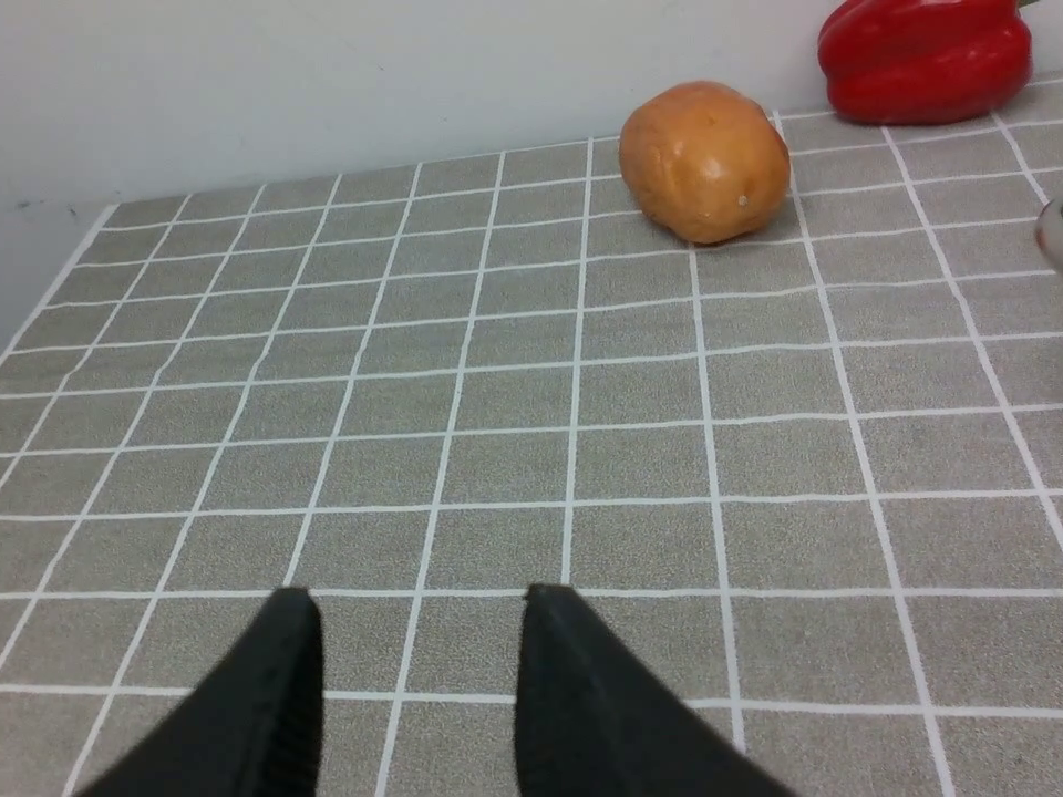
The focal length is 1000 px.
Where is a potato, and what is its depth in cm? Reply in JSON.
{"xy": [704, 159], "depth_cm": 40.2}
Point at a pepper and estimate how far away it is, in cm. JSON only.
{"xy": [919, 57], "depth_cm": 44.4}
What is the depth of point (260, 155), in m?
0.570
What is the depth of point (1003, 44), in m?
0.433
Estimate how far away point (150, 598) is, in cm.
34.4
